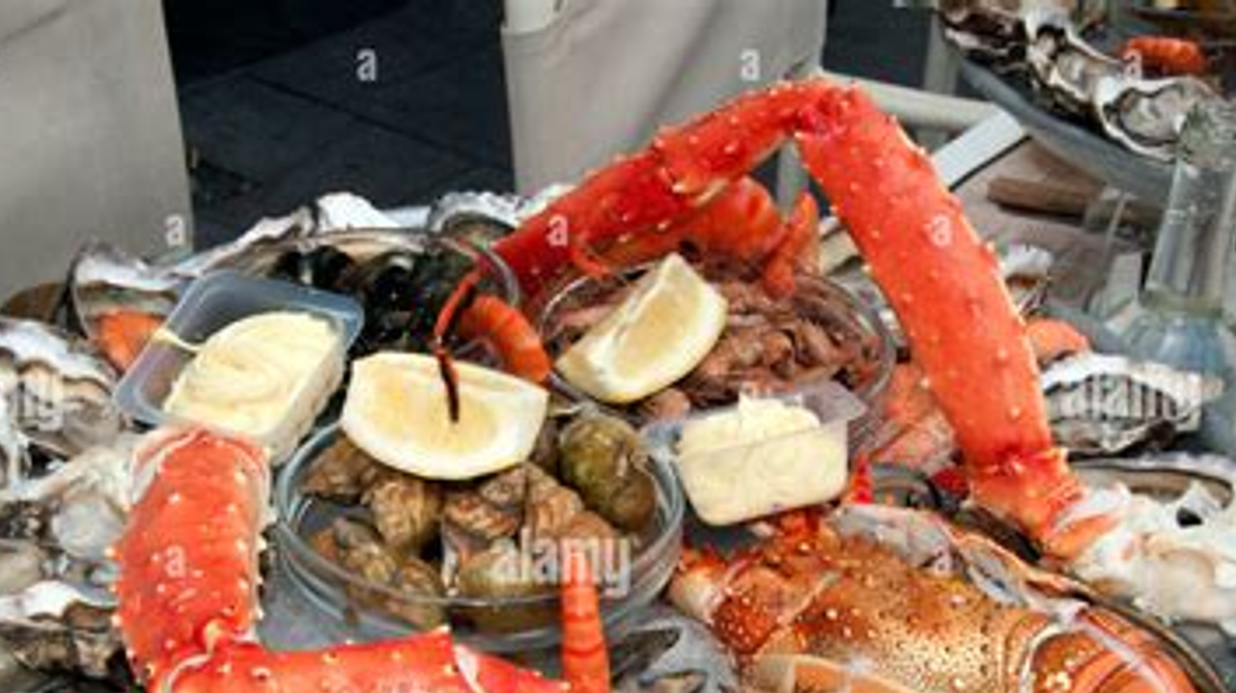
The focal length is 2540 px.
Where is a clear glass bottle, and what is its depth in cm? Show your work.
Position in the image: (1202, 267)
Endpoints: (1202, 439), (1209, 103)
Span in the image = sqrt((1209 - 1202)^2 + (439 - 103)^2) = 336 px
Real span ≈ 13.5 cm
Distance from the camera = focal length * real span / span in the image = 2540 * 13.5 / 336 = 102.1 cm
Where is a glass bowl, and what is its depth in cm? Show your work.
Position in the image: (449, 607)
Endpoints: (281, 561), (663, 586)
Span in the image = sqrt((663 - 281)^2 + (586 - 561)^2) = 383 px
Real span ≈ 12.9 cm
Distance from the camera = focal length * real span / span in the image = 2540 * 12.9 / 383 = 85.6 cm
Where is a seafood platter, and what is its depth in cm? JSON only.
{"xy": [572, 617], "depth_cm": 80.4}
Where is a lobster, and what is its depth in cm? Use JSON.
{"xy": [975, 673], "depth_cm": 84.2}
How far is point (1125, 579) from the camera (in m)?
0.875
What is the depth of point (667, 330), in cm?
95.9
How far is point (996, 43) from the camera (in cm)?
116.2
